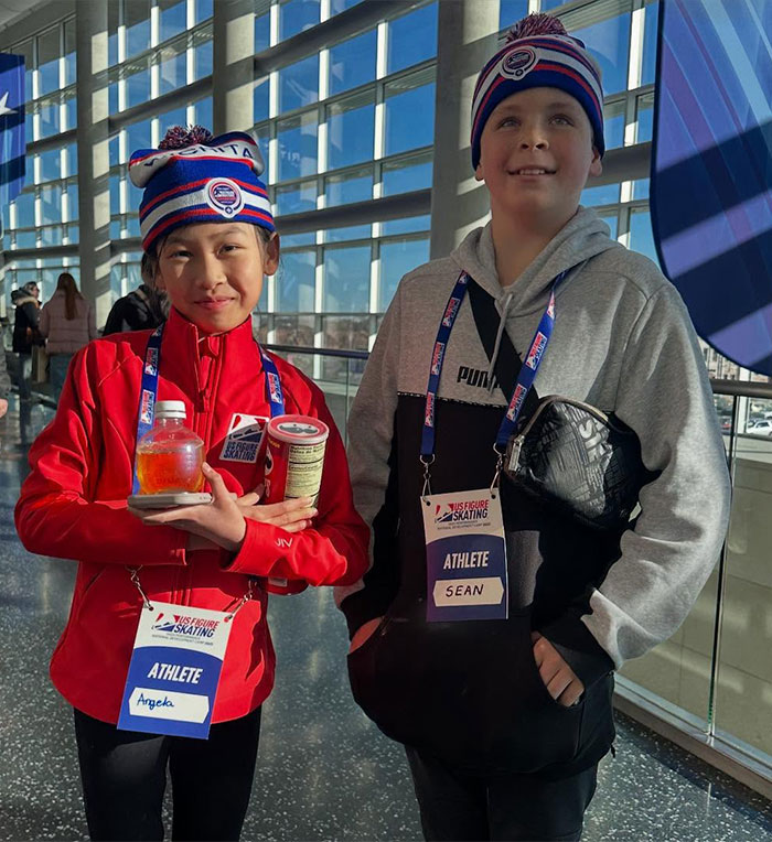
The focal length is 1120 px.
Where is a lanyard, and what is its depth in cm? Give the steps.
Location: (521, 379)
Endpoints: (421, 461), (565, 269)
Apparent size = √((565 - 421)² + (461 - 269)²) = 240 px
True size ≈ 32.9 cm
Distance from the camera = focal length · true size / apparent size = 1120 · 32.9 / 240 = 153.5 cm
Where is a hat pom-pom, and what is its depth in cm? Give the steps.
Location: (536, 27)
Endpoints: (506, 33), (561, 23)
Apparent size = √((561 - 506)² + (33 - 23)²) = 56 px
True size ≈ 8.2 cm
Distance from the camera = focal length · true size / apparent size = 1120 · 8.2 / 56 = 164.0 cm
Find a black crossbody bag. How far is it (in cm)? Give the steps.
Location: (566, 442)
Endpoints: (469, 283), (628, 526)
Apparent size = √((628 - 469)² + (526 - 283)²) = 290 px
True size ≈ 38.9 cm
Distance from the camera = focal length · true size / apparent size = 1120 · 38.9 / 290 = 150.2 cm
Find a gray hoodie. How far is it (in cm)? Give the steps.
Location: (578, 363)
Endpoints: (449, 257), (697, 594)
Apparent size = √((697 - 449)² + (594 - 257)²) = 418 px
True size ≈ 57.0 cm
Distance from the camera = focal length · true size / apparent size = 1120 · 57.0 / 418 = 152.7 cm
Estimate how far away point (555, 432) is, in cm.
149.1
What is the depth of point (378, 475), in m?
1.76
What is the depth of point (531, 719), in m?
1.50
